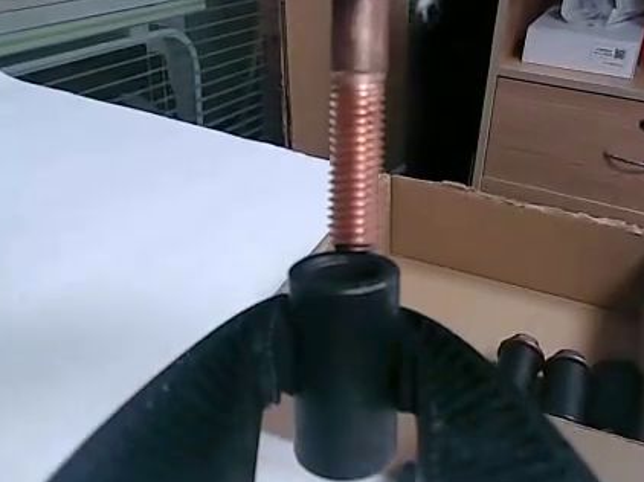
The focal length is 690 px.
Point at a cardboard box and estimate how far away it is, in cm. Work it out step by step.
Location: (559, 43)
Endpoints: (526, 34), (640, 48)
Span in pixels = √((640 − 526)² + (48 − 34)²) = 115 px
Real span ≈ 17.8 cm
Depth = focal length × real span / span in pixels = 690 × 17.8 / 115 = 106.8 cm
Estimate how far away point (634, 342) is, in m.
0.341
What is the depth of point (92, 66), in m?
1.021
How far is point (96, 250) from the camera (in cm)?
39.4
